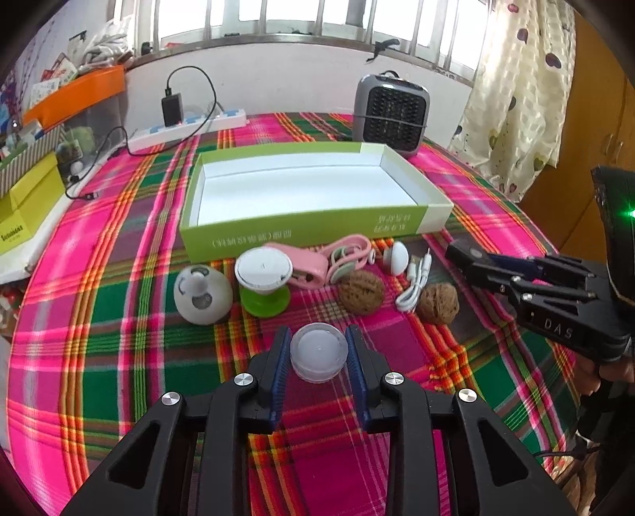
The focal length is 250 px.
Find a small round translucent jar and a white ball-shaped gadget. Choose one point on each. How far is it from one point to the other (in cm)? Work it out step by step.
Small round translucent jar: pixel (319, 352), depth: about 10.8 cm
White ball-shaped gadget: pixel (202, 293), depth: about 13.8 cm
Difference across the image: about 7.5 cm
Depth difference = 13.8 - 10.8 = 3.0 cm
Total distance = sqrt(difference across the image^2 + depth difference^2) = sqrt(7.5^2 + 3.0^2) = 8.1 cm
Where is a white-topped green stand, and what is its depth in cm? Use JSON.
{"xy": [264, 283], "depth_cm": 13.1}
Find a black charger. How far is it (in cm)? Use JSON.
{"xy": [172, 110], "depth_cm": 33.9}
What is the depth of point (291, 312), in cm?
15.8
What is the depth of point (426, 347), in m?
0.147
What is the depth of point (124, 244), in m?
0.181
